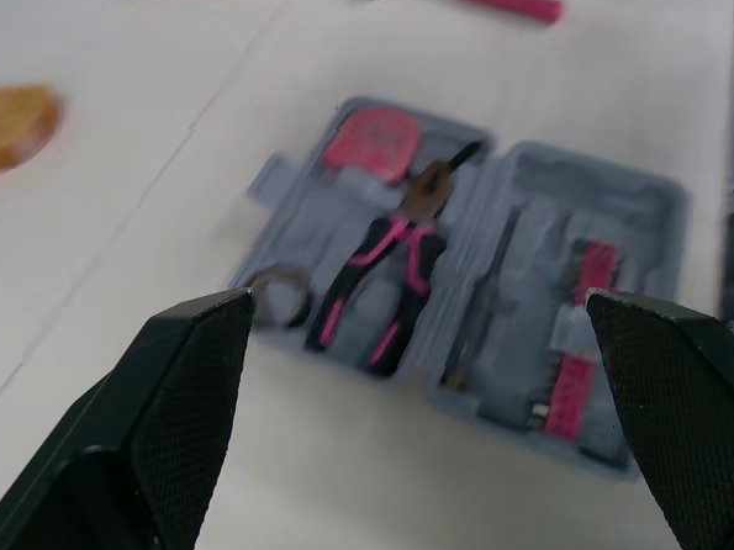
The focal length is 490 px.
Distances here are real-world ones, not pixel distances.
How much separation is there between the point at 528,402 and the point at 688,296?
0.426 feet

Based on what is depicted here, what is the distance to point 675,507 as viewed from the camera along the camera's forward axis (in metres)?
0.07

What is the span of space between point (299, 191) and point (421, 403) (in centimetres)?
16.3

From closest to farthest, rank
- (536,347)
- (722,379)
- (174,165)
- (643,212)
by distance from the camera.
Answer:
(722,379) → (536,347) → (643,212) → (174,165)

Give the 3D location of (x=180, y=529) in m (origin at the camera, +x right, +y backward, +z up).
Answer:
(-0.026, -0.068, -0.035)

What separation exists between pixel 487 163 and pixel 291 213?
140 millimetres

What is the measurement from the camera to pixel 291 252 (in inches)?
12.56

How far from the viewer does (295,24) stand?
443 mm

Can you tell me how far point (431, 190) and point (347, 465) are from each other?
0.18 metres

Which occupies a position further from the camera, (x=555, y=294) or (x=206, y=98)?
(x=206, y=98)

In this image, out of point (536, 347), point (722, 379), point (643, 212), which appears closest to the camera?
point (722, 379)

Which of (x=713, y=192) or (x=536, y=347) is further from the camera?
(x=713, y=192)

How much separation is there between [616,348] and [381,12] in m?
0.43

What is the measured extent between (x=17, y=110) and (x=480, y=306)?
39.2 cm

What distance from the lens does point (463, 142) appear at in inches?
13.70

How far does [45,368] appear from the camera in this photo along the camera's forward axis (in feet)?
1.00

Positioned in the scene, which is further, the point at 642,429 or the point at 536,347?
the point at 536,347

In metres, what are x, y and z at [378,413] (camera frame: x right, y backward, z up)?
(0.006, -0.277, -0.079)

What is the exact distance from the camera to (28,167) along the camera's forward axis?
1.261 feet

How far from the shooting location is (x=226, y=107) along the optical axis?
0.40 m

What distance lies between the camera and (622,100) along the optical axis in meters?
0.38

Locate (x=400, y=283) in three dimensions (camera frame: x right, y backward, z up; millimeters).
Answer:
(21, -303, -5)

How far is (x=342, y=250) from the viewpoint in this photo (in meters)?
0.32
